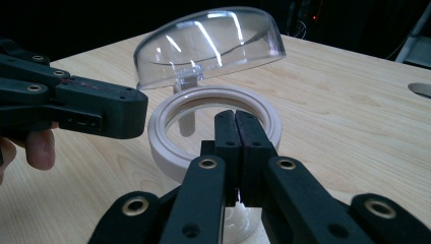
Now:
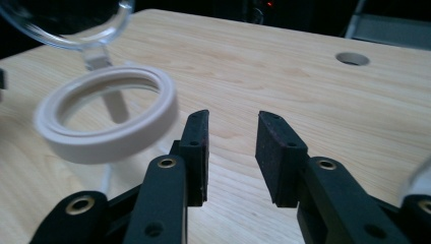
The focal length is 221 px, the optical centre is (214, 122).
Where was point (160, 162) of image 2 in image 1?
on the gripper
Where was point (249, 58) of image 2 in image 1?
[311, 78]
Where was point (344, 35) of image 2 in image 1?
[395, 57]
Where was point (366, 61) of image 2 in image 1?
out of view
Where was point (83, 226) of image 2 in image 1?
on the gripper
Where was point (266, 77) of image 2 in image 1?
[332, 102]
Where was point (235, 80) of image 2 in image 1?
[299, 101]
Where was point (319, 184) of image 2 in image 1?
on the gripper
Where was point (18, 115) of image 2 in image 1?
hidden
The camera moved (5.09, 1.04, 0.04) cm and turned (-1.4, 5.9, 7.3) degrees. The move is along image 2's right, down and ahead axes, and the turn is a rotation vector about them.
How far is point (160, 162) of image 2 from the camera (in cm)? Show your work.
Same point in image 1: it moves with the camera, so can't triangulate
Depth by eye ~ 7.2 cm
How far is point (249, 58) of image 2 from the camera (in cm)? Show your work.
Same point in image 1: (311, 78)
Lens distortion: small
With the camera's turn undone = (311, 78) rotated by (1.4, -5.9, -7.3) degrees = (279, 64)
Shift in x = 279 - 249 = 30 px
Pixels from centre = 279 - 214 = 65 px
Depth = (focal length * move right - pixels from centre * move ahead) / shift = (221 * 5.09 - 65 * 0.04) / 30 = (1124.89 - 2.6) / 30 = 1122.29 / 30 = 37.4 cm
